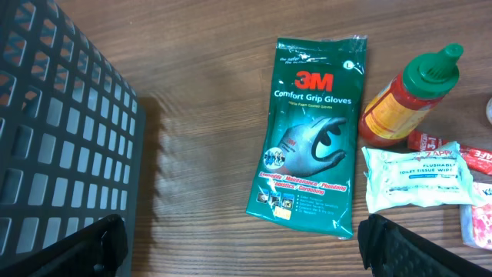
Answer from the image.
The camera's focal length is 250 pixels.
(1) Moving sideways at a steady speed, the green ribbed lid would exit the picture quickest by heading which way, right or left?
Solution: Right.
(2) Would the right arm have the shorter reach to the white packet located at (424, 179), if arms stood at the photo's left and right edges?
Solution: Yes.
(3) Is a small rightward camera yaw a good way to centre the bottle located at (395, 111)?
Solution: Yes.
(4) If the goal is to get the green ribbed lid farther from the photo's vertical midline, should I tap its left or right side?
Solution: Left.
